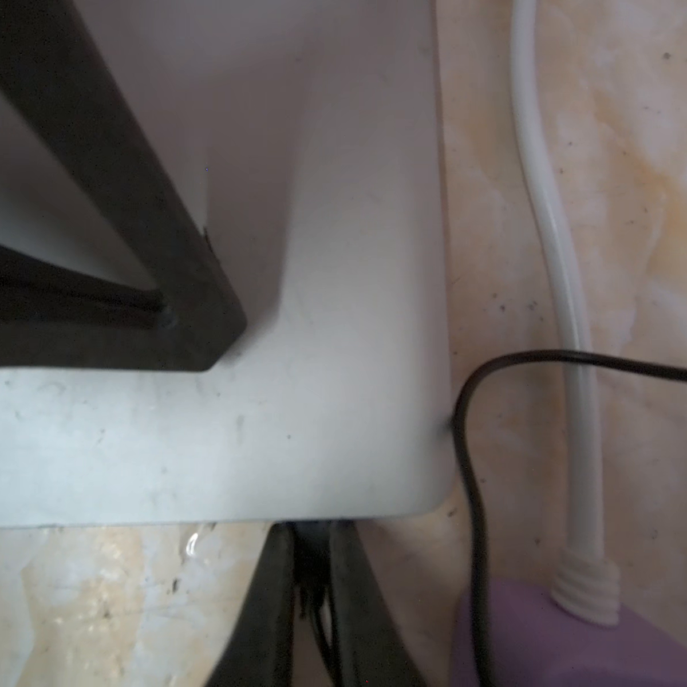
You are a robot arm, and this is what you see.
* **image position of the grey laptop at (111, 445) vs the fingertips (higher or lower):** higher
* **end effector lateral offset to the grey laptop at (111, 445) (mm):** 47 to the left
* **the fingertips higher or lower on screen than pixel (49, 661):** higher
